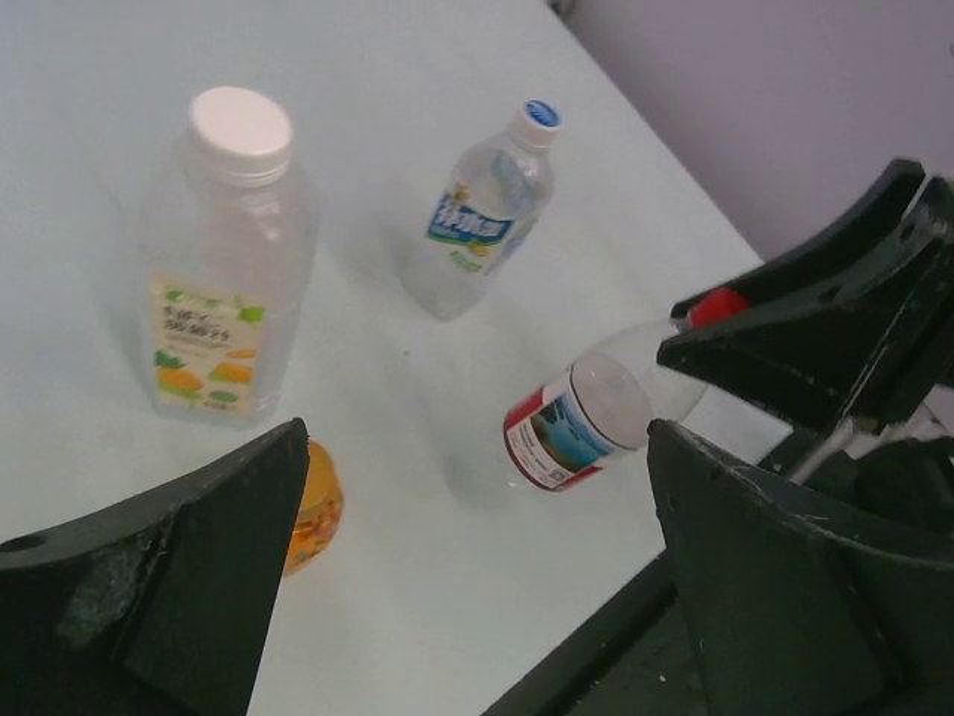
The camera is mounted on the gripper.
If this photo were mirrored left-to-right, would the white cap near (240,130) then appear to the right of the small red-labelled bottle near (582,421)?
yes
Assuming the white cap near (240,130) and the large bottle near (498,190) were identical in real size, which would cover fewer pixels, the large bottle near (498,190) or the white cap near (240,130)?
the large bottle
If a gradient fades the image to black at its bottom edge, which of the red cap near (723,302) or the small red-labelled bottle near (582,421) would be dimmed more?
the small red-labelled bottle
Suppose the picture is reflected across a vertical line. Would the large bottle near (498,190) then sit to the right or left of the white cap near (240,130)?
left
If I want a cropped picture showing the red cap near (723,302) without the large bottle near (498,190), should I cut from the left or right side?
left
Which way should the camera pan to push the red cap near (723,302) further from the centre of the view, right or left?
left
